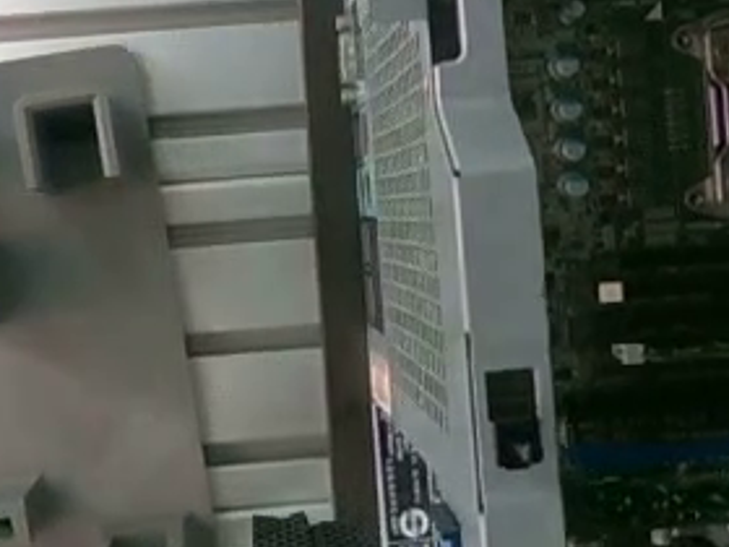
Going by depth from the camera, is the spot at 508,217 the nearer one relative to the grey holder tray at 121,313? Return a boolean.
True
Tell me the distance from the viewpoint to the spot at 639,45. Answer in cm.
36.4cm.
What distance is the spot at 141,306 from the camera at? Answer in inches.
14.3in.
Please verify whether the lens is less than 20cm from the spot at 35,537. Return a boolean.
False
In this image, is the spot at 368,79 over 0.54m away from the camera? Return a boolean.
False
